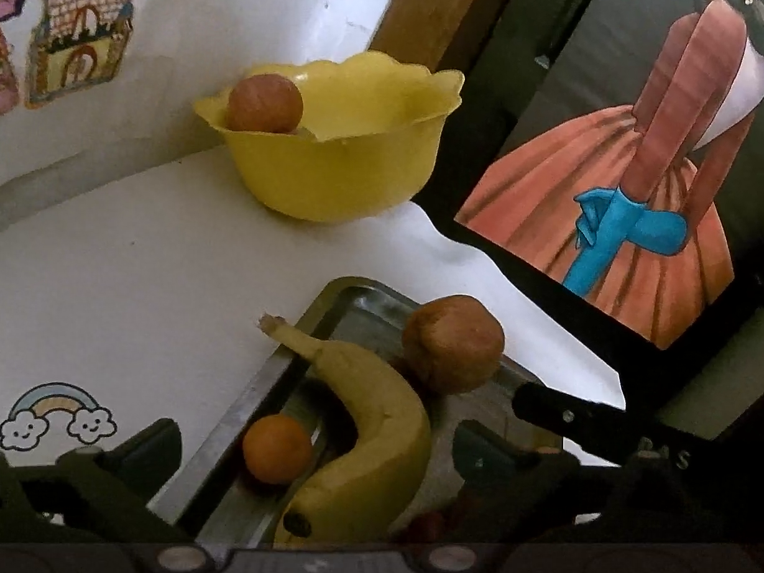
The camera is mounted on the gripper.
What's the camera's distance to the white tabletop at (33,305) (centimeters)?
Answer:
The white tabletop at (33,305) has a depth from the camera of 22.5 centimeters.
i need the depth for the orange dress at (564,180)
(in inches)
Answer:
The camera is separated from the orange dress at (564,180) by 25.7 inches.
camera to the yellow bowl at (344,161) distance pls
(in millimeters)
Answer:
Looking through the camera, the yellow bowl at (344,161) is about 296 millimeters away.
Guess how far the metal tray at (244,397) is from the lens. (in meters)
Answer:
The metal tray at (244,397) is at a depth of 0.230 meters.
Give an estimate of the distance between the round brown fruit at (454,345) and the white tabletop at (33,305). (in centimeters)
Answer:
The round brown fruit at (454,345) and the white tabletop at (33,305) sit about 24.0 centimeters from each other.
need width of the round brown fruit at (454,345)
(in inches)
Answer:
The physical width of the round brown fruit at (454,345) comes out to 2.4 inches.
